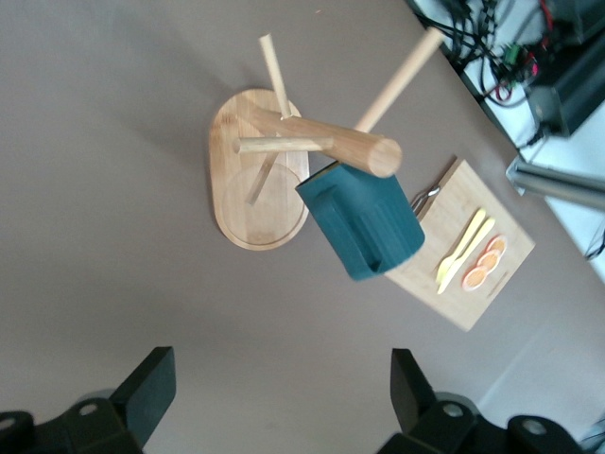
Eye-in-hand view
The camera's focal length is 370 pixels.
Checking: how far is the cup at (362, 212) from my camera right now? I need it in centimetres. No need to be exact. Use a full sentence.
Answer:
From where the picture was taken, the cup at (362, 212) is about 28 centimetres away.
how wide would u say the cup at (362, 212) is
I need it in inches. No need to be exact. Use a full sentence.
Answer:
A gripper closing on the cup at (362, 212) needs an opening of about 3 inches.
